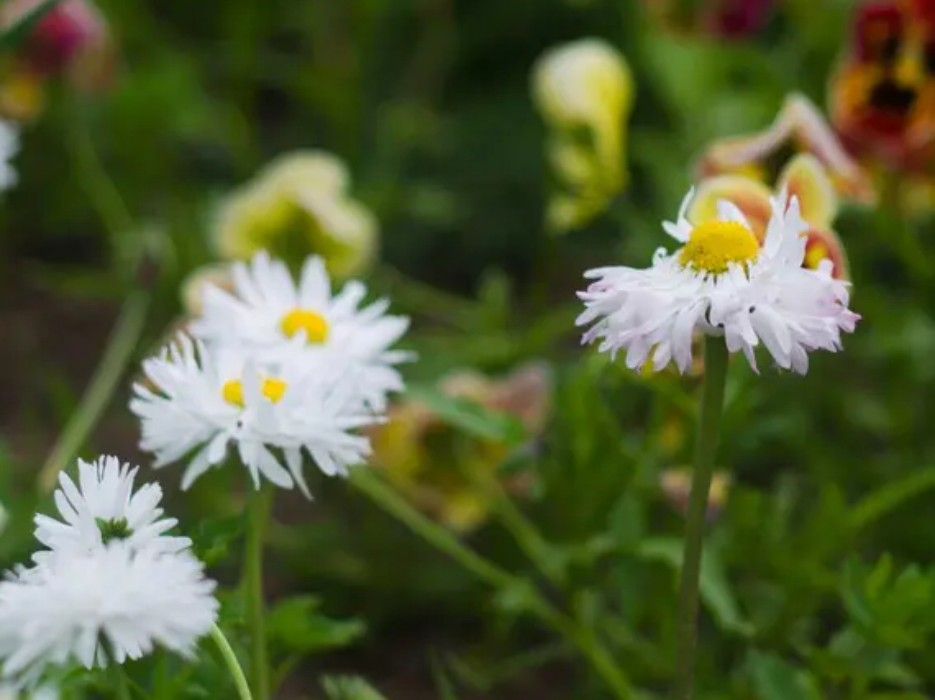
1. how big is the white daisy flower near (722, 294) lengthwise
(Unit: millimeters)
38mm.
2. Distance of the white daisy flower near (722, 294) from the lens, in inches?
15.1in.
